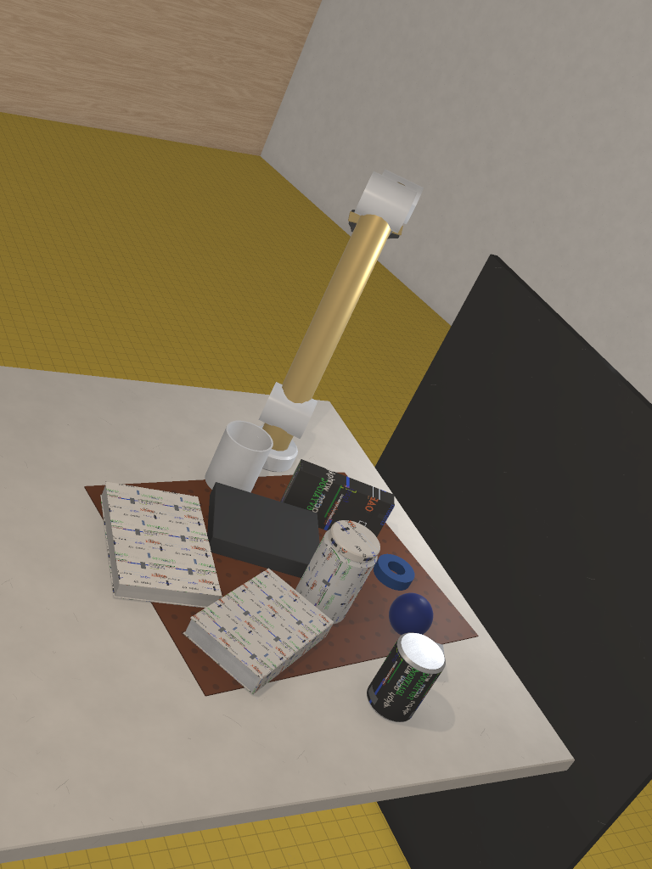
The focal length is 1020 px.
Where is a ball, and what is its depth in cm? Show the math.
Location: (411, 613)
Edge pixels: (389, 614), (432, 612)
Span in pixels = √((432 − 389)² + (614 − 612)²) = 43 px
True span ≈ 6.6 cm
Distance = focal length × true span / span in pixels = 1020 × 6.6 / 43 = 156.6 cm
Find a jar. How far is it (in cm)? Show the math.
Location: (340, 569)
Edge pixels: (316, 607), (363, 526)
Span in pixels = √((363 − 316)² + (607 − 526)²) = 94 px
True span ≈ 13.8 cm
Distance = focal length × true span / span in pixels = 1020 × 13.8 / 94 = 149.7 cm
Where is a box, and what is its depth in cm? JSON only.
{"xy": [261, 530], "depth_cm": 161.4}
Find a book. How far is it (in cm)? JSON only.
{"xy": [158, 546], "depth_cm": 148.5}
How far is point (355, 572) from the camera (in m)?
1.480
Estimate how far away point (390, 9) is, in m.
4.948
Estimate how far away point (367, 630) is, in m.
1.569
